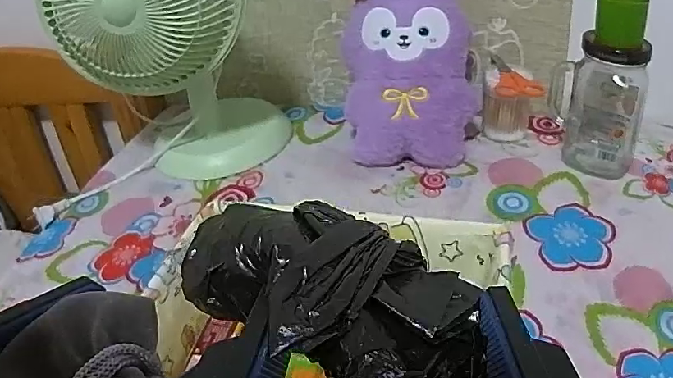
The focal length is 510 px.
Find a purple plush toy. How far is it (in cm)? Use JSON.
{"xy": [408, 78], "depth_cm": 49.6}
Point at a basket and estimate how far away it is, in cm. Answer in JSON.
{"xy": [472, 258], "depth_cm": 30.1}
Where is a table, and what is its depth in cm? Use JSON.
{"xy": [661, 266], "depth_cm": 37.9}
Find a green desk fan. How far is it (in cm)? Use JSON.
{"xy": [144, 20], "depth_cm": 39.0}
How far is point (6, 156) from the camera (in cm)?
78.9
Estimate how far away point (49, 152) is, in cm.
79.1
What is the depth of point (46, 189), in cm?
81.8
